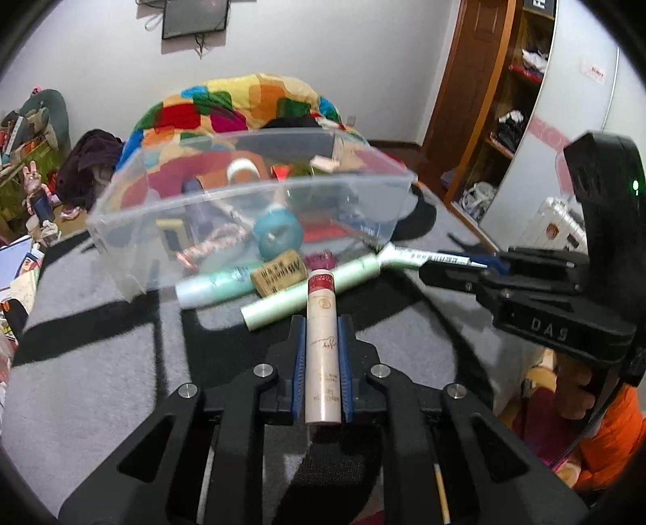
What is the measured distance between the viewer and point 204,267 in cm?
17.0

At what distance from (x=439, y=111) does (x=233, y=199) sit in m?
2.459

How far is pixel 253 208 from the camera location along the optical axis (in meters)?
0.156

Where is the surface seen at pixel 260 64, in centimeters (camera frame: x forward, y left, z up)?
(122.2, 41.8, 129.7)

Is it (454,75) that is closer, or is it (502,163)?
(502,163)

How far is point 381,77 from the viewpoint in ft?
5.244

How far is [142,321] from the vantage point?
0.460ft

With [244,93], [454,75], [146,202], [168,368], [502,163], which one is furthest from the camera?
[454,75]

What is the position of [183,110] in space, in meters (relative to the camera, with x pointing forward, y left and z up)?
(0.593, 0.446, 0.480)

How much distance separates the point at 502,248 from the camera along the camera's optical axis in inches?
44.90

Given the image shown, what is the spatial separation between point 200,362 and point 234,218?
0.095 m

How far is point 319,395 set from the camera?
8.8 centimetres

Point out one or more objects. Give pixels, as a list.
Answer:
- orange sleeve (610, 440)
- green indicator light (636, 186)

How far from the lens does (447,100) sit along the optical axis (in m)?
1.700

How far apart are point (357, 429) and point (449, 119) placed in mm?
2438

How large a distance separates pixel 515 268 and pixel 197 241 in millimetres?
226

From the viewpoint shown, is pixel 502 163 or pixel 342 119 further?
pixel 342 119

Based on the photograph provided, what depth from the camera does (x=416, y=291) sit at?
195mm
